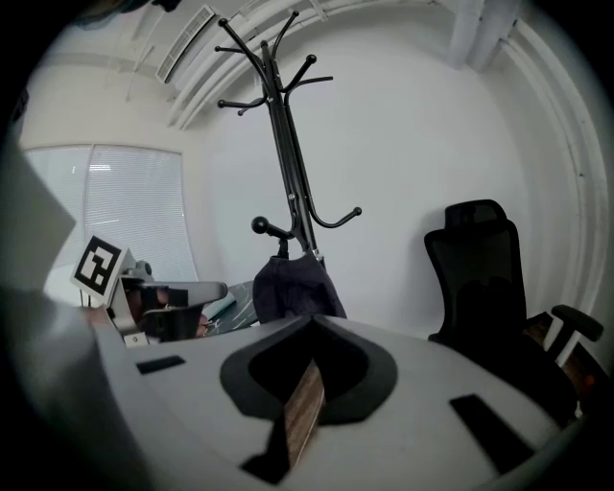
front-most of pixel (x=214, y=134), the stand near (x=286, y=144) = the stand near (x=286, y=144)
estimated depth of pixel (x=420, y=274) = 0.71 m
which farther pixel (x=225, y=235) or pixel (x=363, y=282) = pixel (x=225, y=235)
